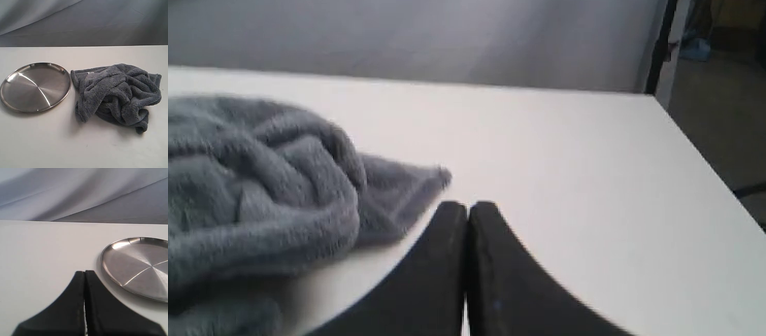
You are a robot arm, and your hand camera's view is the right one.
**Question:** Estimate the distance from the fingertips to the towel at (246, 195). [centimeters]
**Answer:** ~25.5 cm

